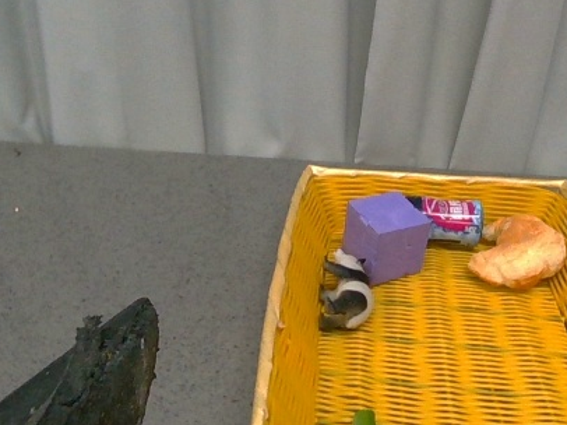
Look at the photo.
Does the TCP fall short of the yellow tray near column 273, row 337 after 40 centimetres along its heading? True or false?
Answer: False
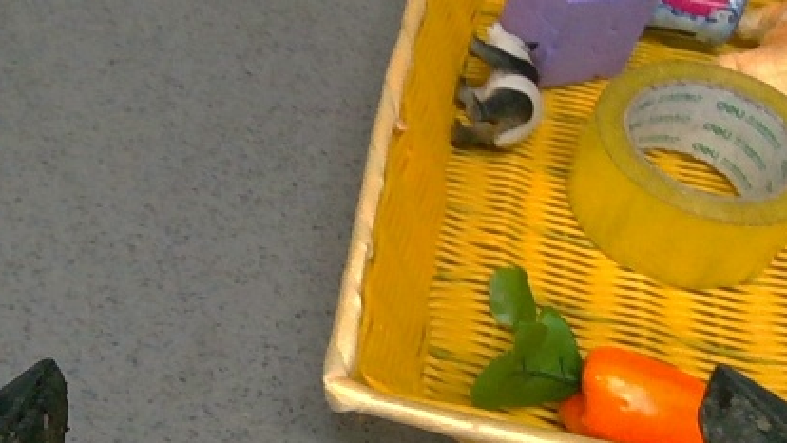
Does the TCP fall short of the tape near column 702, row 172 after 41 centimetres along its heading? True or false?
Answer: False
